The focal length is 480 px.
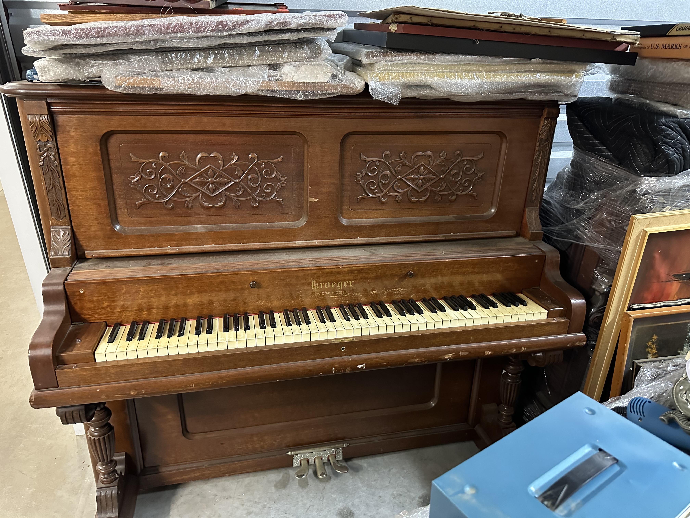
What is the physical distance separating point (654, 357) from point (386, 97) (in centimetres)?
155

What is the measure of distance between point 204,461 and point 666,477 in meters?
1.75

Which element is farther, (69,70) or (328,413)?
(328,413)

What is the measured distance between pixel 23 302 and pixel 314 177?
3.25 m

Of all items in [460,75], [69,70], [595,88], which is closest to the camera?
[69,70]

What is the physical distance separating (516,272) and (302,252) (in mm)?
848

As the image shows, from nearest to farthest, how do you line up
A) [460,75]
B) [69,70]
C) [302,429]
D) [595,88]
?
[69,70] → [460,75] → [302,429] → [595,88]

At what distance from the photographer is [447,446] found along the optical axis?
2.43 meters

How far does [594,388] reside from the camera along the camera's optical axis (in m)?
2.05

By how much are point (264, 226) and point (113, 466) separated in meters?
1.07

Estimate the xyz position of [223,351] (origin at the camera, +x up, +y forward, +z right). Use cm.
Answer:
(-29, 153, -39)

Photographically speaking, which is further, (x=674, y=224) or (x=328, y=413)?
(x=328, y=413)

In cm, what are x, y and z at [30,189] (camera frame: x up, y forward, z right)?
(29, 204, -133)

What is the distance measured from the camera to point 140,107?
4.93ft

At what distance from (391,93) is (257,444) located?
159 cm

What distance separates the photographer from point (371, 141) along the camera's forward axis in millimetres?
1750

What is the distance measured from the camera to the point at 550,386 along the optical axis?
2332 mm

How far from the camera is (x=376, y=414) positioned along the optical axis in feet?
7.38

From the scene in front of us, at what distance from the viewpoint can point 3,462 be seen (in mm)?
2246

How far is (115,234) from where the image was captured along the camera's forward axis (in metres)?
1.63

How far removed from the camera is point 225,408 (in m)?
2.05

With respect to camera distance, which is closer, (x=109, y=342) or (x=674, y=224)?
(x=109, y=342)

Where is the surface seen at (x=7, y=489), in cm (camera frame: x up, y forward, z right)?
(-100, 210, -147)
